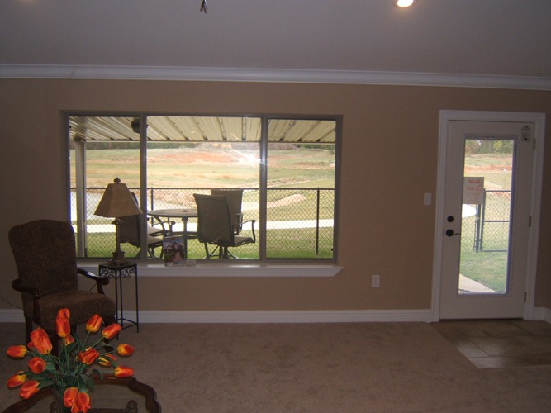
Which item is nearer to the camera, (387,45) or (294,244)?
(387,45)

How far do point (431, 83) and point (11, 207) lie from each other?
4.23 m

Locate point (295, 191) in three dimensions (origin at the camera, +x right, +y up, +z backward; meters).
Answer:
(0.21, 0.16, -3.84)

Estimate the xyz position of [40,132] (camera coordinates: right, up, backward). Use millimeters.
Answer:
(-2244, 705, -3486)

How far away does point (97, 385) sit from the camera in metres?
1.79

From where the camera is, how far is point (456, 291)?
375cm

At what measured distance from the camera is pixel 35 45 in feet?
9.45

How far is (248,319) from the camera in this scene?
368 centimetres

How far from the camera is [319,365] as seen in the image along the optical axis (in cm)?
285

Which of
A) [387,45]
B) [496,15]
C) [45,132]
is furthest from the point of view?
[45,132]

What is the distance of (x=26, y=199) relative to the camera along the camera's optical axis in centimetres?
352

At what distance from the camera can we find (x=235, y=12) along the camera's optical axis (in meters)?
2.32

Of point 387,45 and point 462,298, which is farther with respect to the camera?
point 462,298

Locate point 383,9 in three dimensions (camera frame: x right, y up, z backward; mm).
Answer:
(665, 1210, -2246)

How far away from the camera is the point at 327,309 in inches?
146

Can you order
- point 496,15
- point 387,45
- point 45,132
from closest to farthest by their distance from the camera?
1. point 496,15
2. point 387,45
3. point 45,132

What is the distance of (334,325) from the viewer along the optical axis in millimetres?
3637

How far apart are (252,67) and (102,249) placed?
2.38m

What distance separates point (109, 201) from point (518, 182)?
3.96 meters

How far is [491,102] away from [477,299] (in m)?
2.00

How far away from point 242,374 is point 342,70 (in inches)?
110

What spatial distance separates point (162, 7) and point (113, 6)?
0.30m

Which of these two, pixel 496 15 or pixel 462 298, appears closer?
pixel 496 15
